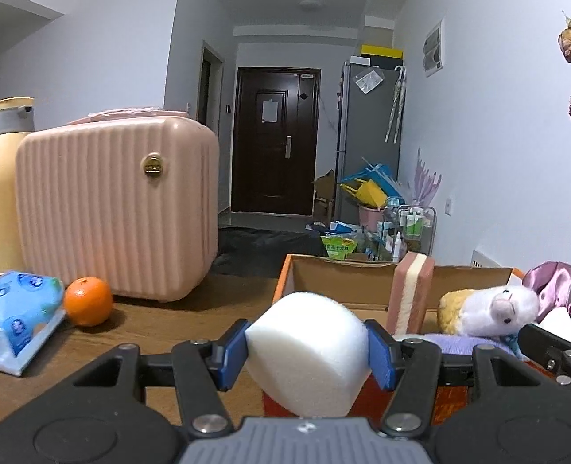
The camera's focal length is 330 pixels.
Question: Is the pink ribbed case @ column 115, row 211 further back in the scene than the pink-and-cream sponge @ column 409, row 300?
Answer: Yes.

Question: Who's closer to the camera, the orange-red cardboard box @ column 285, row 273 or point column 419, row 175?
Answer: The orange-red cardboard box @ column 285, row 273.

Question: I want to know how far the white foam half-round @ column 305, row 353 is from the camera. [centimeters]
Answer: 12.0 centimeters.

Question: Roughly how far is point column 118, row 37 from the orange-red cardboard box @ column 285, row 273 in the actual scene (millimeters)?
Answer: 3052 millimeters.

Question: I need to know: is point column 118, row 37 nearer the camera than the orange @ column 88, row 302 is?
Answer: No.

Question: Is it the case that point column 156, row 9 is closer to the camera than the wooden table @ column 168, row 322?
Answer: No.

